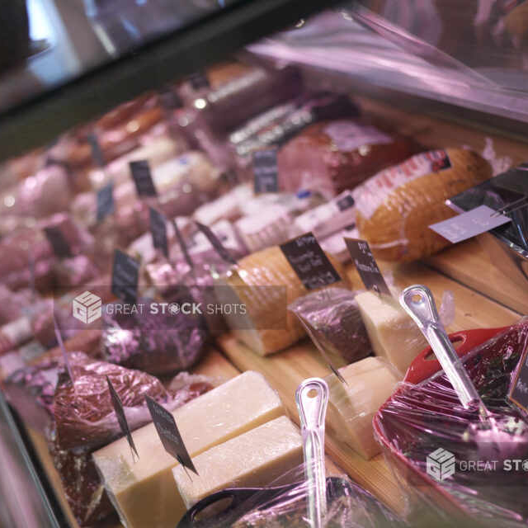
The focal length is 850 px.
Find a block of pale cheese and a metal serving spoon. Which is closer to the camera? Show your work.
Block of pale cheese: pixel (155, 466), depth ≈ 86.6 cm
Metal serving spoon: pixel (453, 367), depth ≈ 75.4 cm
Depths: 75.4 < 86.6
Closer: metal serving spoon
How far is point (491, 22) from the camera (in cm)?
90.4
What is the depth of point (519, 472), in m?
0.677
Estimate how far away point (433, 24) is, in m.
0.953
